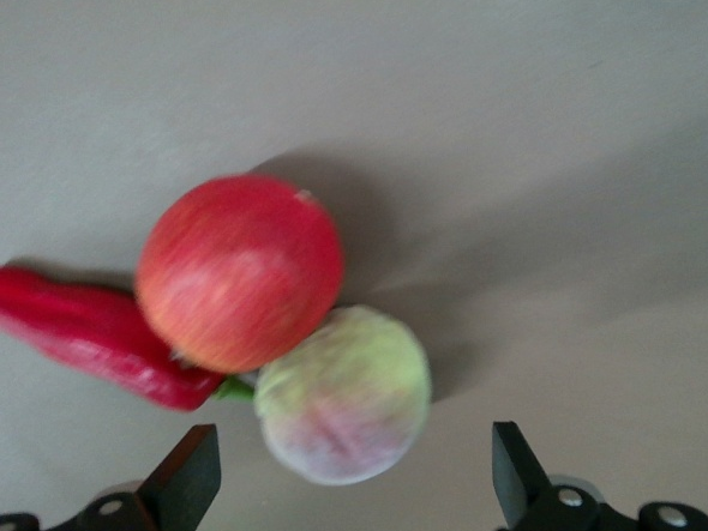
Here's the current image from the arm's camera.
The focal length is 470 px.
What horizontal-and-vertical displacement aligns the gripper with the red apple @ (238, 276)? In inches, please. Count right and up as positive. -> [-1.5, +2.2]
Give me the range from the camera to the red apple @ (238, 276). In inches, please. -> 6.1
